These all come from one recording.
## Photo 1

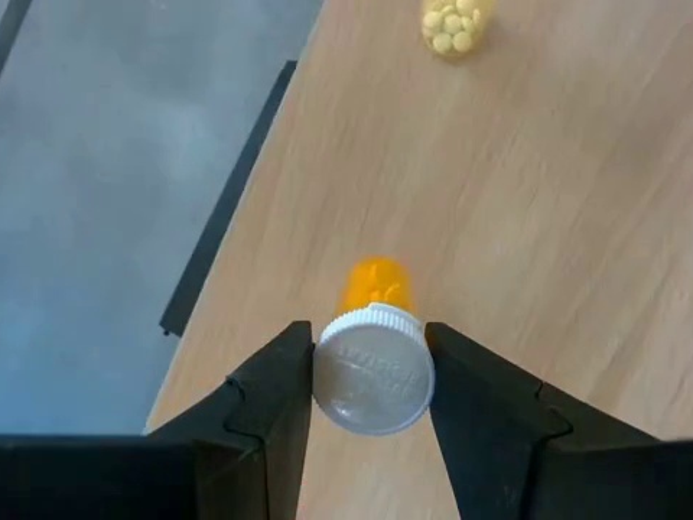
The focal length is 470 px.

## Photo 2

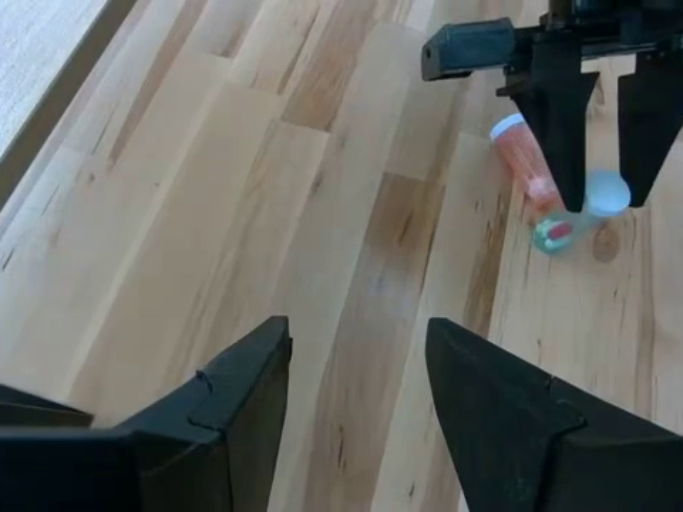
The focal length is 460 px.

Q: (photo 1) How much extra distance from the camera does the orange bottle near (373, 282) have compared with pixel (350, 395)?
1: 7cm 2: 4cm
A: 2
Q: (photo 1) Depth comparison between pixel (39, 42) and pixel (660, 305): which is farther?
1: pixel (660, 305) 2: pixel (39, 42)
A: 2
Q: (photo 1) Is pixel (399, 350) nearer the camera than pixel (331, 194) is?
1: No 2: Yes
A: 2
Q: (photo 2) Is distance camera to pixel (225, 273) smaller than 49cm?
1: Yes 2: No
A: 1
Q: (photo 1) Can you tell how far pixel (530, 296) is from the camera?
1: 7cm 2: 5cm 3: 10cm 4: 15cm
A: 4
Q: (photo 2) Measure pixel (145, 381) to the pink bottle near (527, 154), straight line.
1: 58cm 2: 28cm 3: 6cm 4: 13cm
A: 2
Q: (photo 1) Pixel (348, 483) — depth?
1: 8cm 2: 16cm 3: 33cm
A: 2
